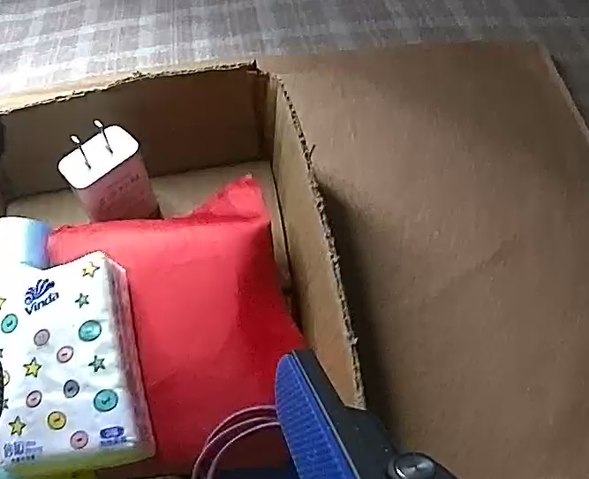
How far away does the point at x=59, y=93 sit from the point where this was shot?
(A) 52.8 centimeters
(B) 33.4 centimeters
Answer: B
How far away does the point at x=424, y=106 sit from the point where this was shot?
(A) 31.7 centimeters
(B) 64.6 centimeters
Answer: A
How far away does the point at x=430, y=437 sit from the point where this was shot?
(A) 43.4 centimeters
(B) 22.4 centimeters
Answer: B
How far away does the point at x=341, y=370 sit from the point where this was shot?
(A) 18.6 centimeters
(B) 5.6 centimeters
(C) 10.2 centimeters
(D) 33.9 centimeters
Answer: A
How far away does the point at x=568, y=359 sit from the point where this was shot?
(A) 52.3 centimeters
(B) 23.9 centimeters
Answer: B
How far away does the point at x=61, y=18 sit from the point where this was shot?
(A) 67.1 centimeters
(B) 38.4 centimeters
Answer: B
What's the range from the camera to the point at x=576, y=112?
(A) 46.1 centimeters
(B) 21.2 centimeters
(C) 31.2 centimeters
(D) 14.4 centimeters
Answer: C
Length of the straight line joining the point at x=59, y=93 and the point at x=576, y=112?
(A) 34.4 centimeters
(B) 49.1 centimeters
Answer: A
